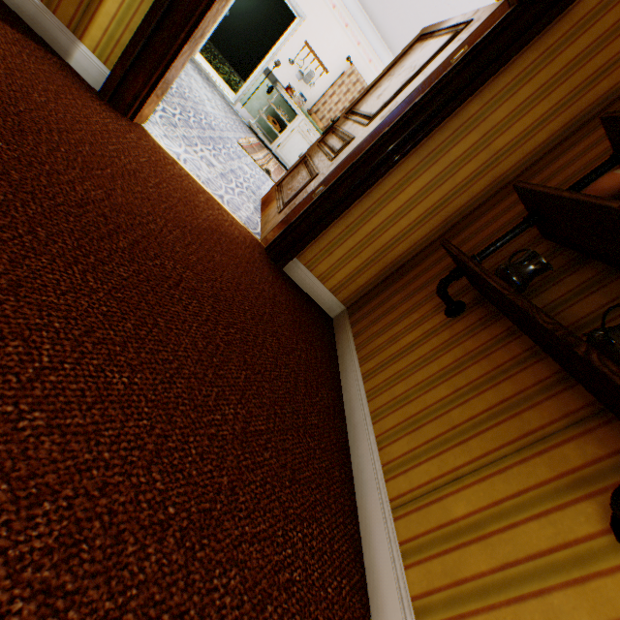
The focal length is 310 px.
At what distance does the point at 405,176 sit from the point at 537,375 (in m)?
1.66

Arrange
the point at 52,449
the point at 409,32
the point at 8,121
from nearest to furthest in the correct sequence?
the point at 52,449, the point at 8,121, the point at 409,32

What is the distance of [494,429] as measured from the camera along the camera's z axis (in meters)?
1.21

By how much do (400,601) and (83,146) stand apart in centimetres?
234

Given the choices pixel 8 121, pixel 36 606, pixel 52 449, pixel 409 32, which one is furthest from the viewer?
pixel 409 32

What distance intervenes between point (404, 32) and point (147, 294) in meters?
6.88

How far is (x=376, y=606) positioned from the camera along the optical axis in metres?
1.09

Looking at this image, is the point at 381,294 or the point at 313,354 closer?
the point at 313,354

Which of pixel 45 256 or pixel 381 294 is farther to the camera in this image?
pixel 381 294

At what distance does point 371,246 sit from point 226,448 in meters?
1.97

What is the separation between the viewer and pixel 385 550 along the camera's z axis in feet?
3.91

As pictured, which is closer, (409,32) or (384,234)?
(384,234)

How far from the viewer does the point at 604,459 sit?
0.93 metres

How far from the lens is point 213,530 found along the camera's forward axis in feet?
2.80

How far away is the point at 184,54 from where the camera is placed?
204 cm

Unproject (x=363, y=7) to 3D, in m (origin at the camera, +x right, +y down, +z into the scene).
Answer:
(1.07, -6.04, 6.18)

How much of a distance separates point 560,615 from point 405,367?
110 centimetres

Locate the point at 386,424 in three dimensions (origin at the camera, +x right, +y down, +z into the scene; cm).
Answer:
(40, 60, 161)

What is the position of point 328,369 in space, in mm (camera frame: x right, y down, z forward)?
(128, 404, 2102)

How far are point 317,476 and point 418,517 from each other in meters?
0.42

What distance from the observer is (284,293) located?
7.72ft

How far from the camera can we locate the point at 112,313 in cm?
105

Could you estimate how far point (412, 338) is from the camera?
1.92 meters
